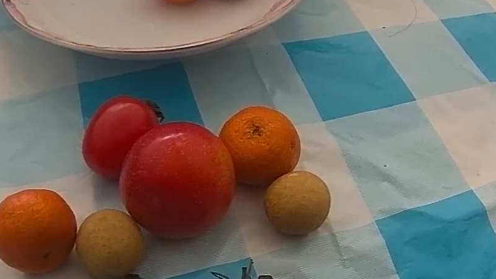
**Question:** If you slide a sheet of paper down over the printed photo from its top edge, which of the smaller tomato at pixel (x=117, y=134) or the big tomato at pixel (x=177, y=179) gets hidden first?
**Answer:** the smaller tomato

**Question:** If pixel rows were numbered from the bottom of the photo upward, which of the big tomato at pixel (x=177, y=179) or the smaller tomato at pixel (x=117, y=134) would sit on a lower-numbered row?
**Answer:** the big tomato

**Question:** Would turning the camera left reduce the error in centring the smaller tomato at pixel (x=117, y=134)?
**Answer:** yes

